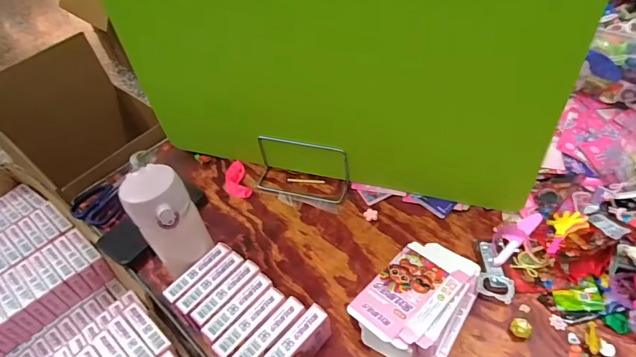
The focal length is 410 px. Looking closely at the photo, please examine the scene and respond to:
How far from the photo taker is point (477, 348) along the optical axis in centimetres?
47.6

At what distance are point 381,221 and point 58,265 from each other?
1.798 ft

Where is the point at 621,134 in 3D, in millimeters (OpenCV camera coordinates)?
(503, -73, 675)

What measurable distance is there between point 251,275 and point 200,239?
0.265 ft

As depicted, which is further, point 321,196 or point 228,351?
point 321,196

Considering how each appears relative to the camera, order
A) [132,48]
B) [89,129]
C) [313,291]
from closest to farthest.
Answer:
[313,291] < [132,48] < [89,129]

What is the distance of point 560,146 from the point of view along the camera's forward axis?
25.24 inches

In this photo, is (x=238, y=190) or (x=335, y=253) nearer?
(x=335, y=253)

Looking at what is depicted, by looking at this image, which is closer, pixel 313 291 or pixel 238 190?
pixel 313 291

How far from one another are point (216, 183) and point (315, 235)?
213 millimetres

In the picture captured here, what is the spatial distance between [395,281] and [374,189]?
18.4 cm

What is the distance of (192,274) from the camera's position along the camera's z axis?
1.681 feet

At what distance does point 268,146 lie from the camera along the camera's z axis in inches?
26.34

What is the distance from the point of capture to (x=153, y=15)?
643 mm

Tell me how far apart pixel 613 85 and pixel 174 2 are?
0.750 meters

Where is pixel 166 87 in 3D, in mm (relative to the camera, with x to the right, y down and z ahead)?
(-262, -156, 705)

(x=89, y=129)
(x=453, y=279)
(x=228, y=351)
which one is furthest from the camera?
(x=89, y=129)

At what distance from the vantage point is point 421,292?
1.611 feet

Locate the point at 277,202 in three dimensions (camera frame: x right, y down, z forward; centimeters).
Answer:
(-6.5, 4.0, 66.1)

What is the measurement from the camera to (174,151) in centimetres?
76.4

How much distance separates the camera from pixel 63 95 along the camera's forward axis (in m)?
1.073

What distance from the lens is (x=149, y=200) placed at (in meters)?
0.436

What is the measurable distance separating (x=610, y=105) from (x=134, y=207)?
77.1 centimetres
